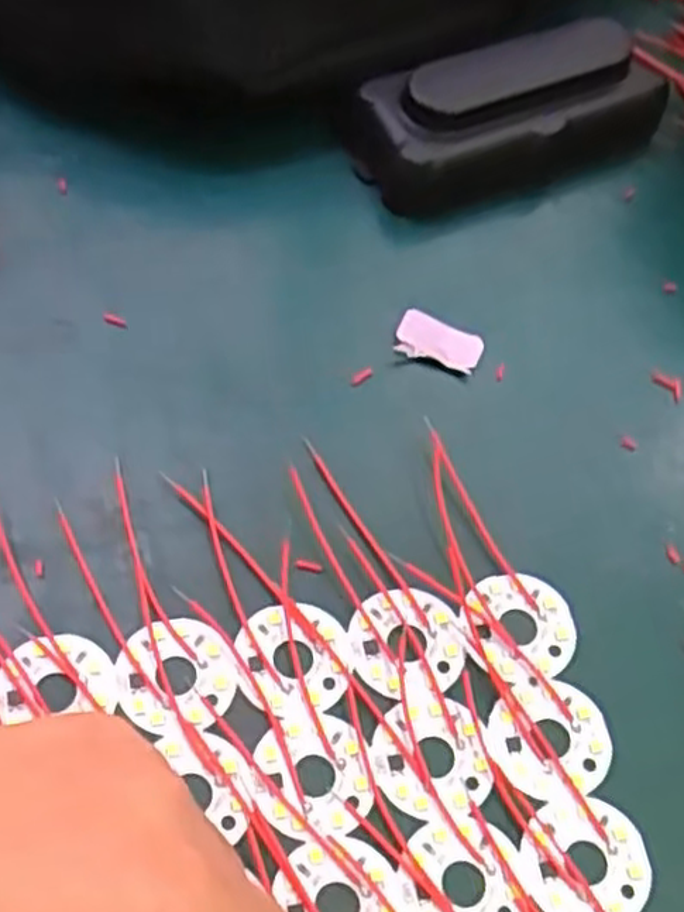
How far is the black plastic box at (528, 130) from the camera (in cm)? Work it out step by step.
Opposite edges: (356, 167), (663, 78)
Real size ≈ 10.8 cm
Size in pixels = √((663 - 356)² + (167 - 78)²) = 320 px
Focal length ≈ 930 px
Distance = focal length × real size / size in pixels = 930 × 10.8 / 320 = 31.4 cm
